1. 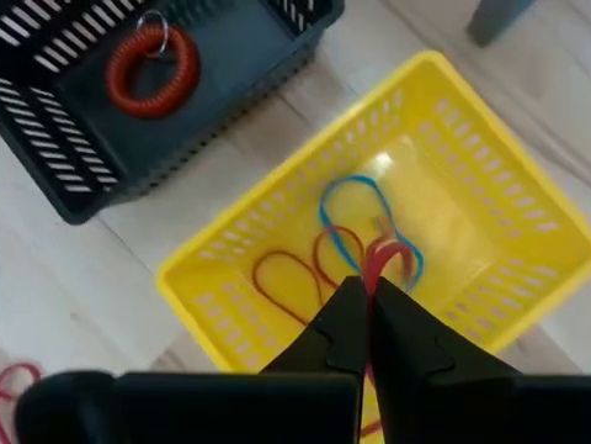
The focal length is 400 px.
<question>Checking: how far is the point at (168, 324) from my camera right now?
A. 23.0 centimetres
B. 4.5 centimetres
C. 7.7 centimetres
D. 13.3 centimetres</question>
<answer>A</answer>
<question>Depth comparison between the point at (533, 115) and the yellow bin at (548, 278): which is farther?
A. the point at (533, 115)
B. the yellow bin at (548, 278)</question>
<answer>A</answer>
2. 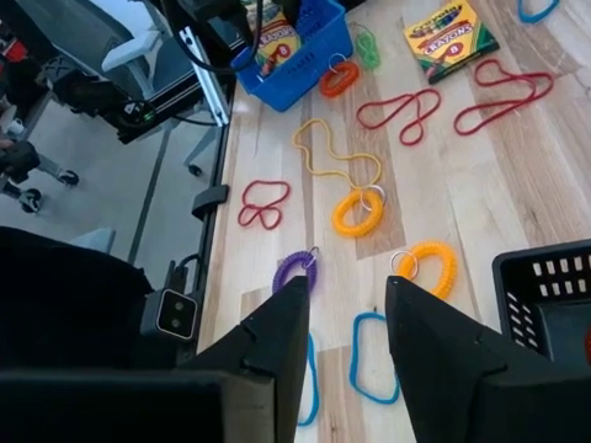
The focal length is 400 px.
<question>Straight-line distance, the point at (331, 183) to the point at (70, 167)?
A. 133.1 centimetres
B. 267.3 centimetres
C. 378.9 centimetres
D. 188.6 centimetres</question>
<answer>C</answer>
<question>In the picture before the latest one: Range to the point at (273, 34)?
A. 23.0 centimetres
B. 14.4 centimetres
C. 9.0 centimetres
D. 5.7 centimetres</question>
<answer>A</answer>
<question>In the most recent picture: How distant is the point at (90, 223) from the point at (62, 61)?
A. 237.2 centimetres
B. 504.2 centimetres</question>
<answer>A</answer>
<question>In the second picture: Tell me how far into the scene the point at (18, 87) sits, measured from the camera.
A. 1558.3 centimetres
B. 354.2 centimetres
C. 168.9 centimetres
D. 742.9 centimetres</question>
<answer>B</answer>
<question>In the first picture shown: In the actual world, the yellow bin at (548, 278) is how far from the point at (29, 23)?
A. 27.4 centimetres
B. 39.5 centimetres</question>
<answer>A</answer>
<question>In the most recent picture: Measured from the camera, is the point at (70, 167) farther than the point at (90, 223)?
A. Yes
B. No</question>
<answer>A</answer>
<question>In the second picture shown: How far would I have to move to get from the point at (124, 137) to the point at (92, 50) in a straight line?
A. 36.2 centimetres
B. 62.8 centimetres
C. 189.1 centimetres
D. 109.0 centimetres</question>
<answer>D</answer>
